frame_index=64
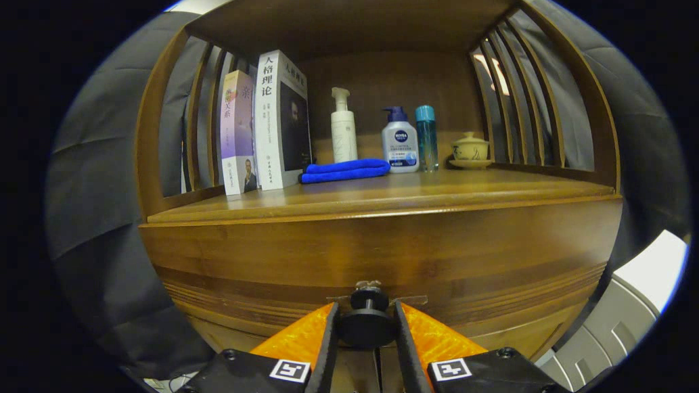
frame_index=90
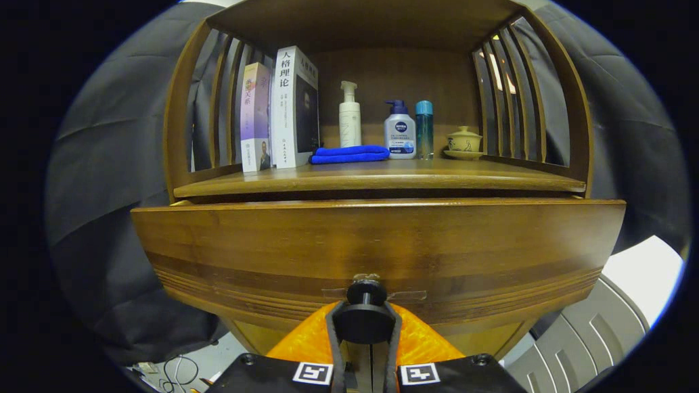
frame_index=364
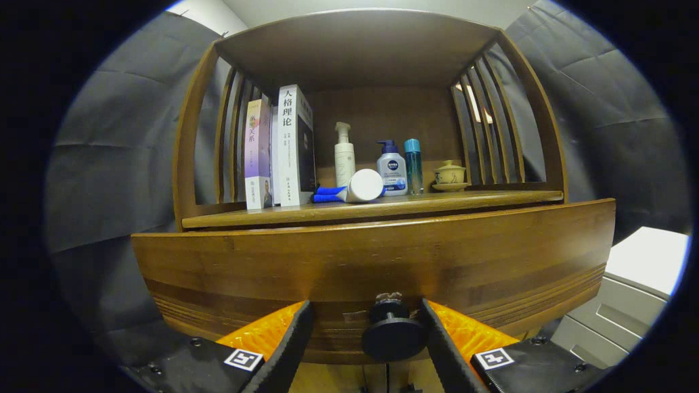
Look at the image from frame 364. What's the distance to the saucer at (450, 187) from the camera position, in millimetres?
Its depth is about 441 millimetres.

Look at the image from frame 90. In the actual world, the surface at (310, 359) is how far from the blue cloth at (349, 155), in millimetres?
I get 336 millimetres.

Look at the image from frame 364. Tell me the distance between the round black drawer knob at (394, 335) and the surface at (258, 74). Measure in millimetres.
My estimate is 597 millimetres.

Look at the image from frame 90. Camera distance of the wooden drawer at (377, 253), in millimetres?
135 millimetres.

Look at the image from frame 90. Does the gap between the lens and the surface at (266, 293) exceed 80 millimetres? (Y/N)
Y

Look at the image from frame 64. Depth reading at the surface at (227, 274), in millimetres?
It's roughly 165 millimetres from the lens.

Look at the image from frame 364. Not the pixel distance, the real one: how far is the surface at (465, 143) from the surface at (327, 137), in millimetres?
They're about 361 millimetres apart.

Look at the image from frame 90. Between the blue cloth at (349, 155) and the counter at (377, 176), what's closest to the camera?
The counter, I think.

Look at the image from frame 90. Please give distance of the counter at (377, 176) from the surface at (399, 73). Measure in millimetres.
About 430 millimetres.

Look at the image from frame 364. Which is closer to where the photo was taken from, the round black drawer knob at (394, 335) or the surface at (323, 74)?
the round black drawer knob at (394, 335)

